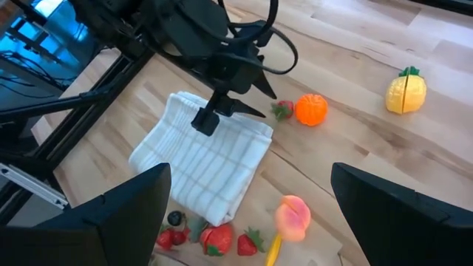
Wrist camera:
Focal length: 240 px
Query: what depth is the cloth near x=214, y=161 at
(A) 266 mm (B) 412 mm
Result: B
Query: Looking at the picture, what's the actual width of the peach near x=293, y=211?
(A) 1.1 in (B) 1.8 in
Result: B
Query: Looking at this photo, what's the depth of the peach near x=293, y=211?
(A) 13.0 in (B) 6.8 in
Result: A
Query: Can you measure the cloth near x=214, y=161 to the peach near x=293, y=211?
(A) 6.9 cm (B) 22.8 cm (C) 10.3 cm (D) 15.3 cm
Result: D
